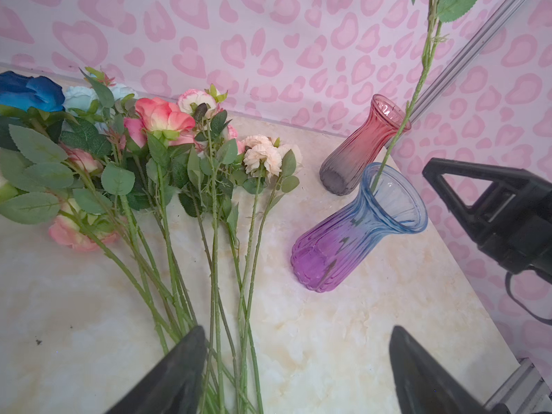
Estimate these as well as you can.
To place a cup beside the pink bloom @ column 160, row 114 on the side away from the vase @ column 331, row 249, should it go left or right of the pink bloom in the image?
left
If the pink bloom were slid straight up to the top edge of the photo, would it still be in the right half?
no
